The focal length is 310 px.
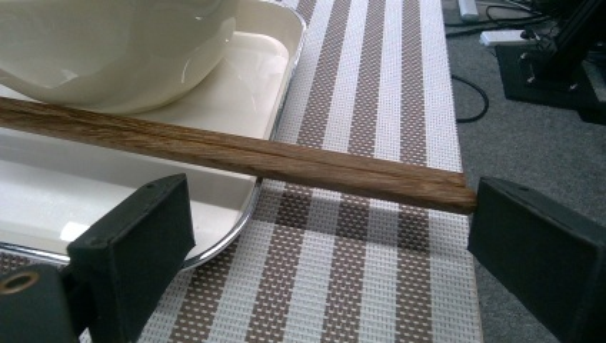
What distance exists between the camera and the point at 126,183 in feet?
0.397

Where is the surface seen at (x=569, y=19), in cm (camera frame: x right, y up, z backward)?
(78.8, 44.8, -91.2)

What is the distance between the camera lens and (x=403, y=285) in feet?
0.337

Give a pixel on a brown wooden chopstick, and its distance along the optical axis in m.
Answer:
[236, 152], 0.096 m

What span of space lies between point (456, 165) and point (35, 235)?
6.40 inches

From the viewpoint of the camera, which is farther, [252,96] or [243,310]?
[252,96]

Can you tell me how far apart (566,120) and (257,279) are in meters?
1.145

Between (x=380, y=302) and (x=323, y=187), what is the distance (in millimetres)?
42

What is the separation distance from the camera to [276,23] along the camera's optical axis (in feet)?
0.552

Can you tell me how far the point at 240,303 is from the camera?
9.9 cm

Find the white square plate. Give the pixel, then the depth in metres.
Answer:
(243,79), 0.155 metres

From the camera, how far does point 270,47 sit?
6.65 inches

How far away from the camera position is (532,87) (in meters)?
0.958

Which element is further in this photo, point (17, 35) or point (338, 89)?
point (338, 89)

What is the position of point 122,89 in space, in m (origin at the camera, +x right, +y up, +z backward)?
(-0.065, 0.029, -0.111)

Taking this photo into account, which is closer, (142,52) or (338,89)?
(142,52)

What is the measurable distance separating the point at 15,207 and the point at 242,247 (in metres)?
0.087

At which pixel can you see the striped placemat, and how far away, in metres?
(358, 272), 0.105 metres

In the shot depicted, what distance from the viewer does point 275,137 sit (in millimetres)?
137

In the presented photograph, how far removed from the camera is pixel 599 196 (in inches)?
30.45
